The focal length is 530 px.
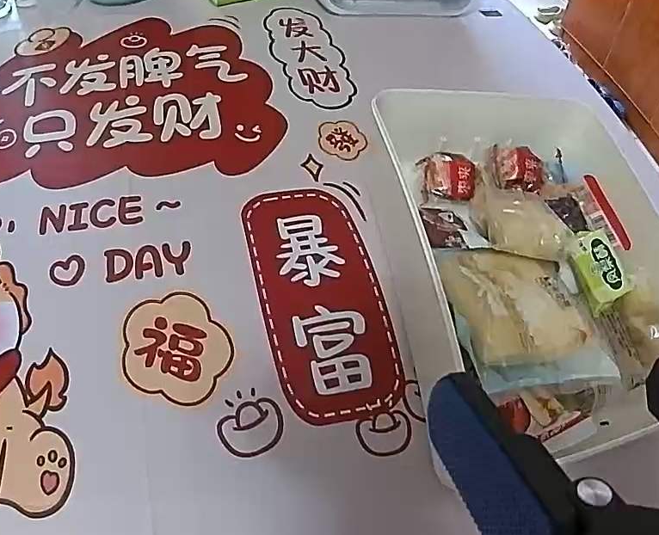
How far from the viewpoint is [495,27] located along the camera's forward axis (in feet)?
2.244

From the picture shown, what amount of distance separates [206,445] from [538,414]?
0.683 feet

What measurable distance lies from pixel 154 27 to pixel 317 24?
0.204 meters

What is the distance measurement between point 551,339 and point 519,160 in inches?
7.42

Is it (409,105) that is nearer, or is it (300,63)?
(409,105)

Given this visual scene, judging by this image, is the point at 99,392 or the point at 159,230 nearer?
the point at 99,392

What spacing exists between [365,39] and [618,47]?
5.696ft

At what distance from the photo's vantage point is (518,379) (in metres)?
0.300

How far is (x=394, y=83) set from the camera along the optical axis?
22.14 inches

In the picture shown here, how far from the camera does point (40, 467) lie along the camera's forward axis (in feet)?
0.937

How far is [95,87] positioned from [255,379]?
362 mm

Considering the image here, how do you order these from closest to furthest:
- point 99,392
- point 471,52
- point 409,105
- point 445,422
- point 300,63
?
point 445,422
point 99,392
point 409,105
point 300,63
point 471,52

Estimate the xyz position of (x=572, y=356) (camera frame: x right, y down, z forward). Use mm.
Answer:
(162, 59, 319)

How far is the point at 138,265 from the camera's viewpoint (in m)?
0.384

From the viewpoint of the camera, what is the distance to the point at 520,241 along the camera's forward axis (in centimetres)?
37.0

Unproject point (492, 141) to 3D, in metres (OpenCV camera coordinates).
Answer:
(0.159, -0.114, 0.477)

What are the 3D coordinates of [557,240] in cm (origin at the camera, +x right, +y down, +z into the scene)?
(16.9, -1.7, 36.4)

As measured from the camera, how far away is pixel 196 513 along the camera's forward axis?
293 millimetres

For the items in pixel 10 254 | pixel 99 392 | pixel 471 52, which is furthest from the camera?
pixel 471 52

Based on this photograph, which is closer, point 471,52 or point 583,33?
point 471,52

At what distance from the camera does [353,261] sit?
0.418m

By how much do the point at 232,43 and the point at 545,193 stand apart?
0.383 metres

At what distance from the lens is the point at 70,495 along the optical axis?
281mm
